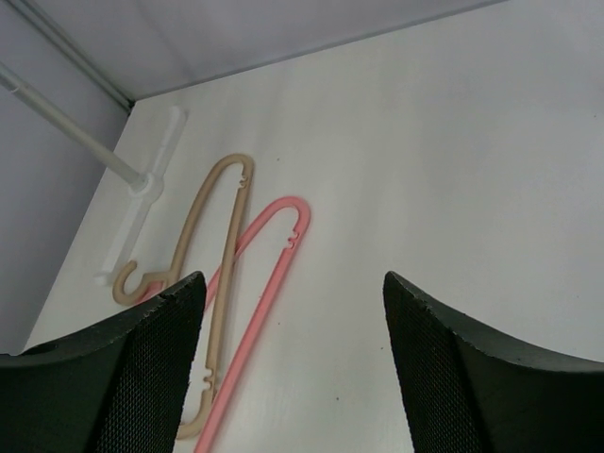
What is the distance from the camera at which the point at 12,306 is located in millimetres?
674

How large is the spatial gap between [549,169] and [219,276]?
0.421m

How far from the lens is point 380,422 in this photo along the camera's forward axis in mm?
356

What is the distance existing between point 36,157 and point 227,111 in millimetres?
394

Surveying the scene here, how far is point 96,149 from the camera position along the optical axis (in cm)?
56.9

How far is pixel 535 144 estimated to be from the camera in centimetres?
42.3

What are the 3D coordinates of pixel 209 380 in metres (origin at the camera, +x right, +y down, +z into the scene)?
(-0.110, 0.179, 0.436)

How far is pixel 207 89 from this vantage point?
0.765 meters

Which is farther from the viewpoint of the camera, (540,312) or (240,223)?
(240,223)

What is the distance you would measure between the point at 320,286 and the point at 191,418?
0.719 ft

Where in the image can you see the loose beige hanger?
(228, 159)

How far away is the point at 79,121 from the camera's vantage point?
0.806m

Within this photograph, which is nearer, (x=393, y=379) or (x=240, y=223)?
(x=393, y=379)

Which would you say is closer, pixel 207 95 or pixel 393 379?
pixel 393 379

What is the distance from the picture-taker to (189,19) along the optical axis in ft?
2.252

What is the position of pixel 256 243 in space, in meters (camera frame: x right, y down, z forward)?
(-0.064, 0.020, 0.520)

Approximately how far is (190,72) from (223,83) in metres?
0.105

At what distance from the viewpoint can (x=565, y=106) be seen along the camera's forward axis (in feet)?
1.410
